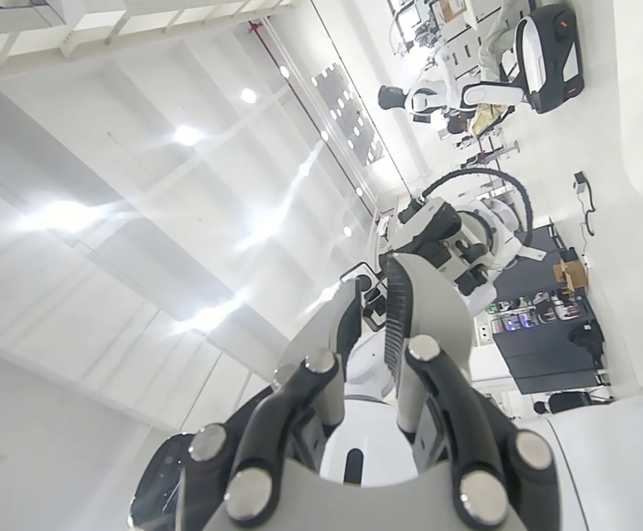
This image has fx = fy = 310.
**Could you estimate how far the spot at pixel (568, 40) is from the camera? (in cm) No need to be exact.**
About 200 centimeters

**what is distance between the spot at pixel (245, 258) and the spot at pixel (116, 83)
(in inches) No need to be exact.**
About 117 inches

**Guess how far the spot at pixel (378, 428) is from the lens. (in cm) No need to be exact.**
About 45 centimeters

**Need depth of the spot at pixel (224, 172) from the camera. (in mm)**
About 5840 millimeters

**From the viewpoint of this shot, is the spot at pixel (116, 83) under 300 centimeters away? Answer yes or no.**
No

